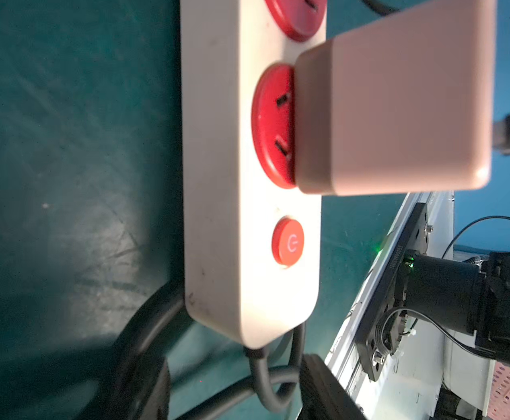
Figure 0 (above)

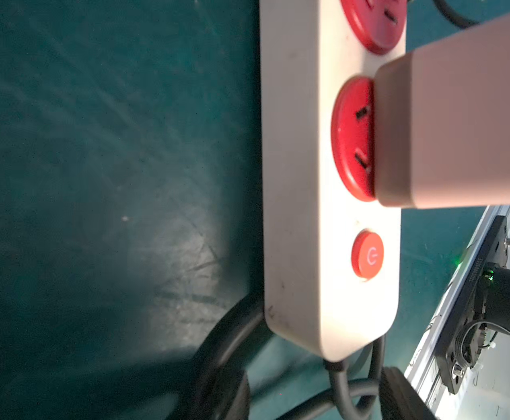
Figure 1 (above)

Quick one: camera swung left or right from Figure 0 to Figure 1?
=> left
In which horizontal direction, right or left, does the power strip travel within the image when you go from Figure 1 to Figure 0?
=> left
